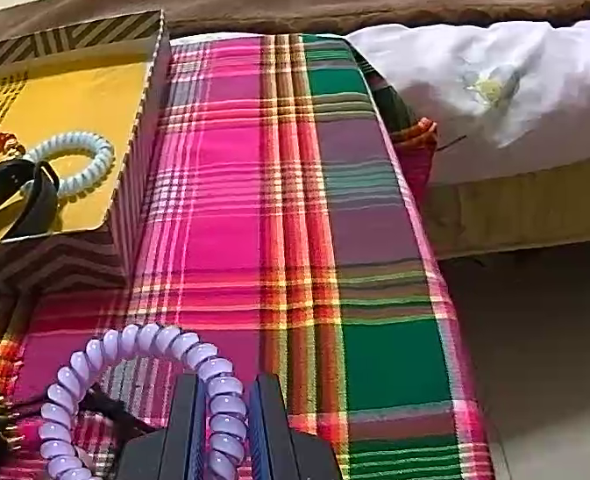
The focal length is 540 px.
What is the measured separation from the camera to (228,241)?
0.771 feet

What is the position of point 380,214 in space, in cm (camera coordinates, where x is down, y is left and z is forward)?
(-1.2, -3.9, 24.4)

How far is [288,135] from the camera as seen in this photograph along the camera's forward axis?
0.951 feet

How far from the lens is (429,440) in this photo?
16.6 centimetres

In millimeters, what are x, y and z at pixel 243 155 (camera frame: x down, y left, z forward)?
(-44, 27, 279)

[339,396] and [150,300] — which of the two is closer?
[339,396]

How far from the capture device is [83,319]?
0.678ft

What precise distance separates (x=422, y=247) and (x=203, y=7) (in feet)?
1.45

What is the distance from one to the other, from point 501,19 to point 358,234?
459 mm

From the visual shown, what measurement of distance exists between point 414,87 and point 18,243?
0.36 meters

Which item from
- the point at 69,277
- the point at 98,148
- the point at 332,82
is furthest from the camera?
the point at 332,82

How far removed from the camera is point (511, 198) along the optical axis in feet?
1.77

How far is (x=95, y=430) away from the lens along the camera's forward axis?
0.17m

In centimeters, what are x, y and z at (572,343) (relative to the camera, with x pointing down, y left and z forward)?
(15.7, -44.4, 76.6)

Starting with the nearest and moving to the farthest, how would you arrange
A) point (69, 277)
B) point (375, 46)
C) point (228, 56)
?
point (69, 277)
point (228, 56)
point (375, 46)

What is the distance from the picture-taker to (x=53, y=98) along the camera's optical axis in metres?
0.34

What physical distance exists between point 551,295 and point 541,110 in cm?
45.5

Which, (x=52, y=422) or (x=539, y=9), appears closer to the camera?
(x=52, y=422)

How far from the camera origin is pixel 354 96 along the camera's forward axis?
0.32 metres

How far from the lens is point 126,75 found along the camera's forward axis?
1.146 ft

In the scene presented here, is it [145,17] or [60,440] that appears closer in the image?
[60,440]

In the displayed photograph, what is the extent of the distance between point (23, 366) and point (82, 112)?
0.608ft
